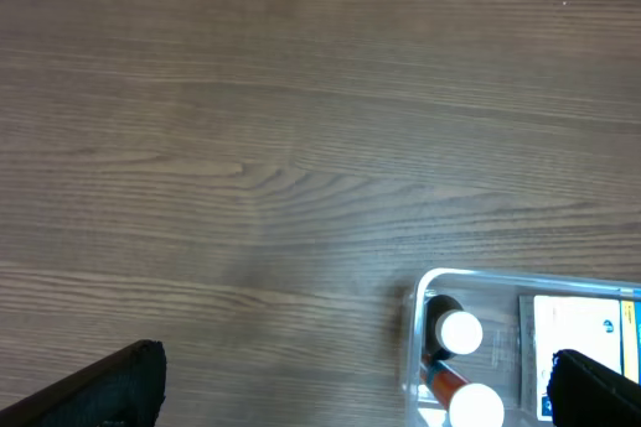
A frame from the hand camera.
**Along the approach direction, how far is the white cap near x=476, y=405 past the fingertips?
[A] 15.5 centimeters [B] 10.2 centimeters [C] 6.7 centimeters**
[B] 10.2 centimeters

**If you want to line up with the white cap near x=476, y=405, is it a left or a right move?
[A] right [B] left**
[A] right

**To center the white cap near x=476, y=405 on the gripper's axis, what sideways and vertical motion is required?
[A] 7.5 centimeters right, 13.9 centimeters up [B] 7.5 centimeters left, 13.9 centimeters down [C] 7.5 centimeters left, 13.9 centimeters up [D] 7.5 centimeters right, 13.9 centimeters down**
[D] 7.5 centimeters right, 13.9 centimeters down

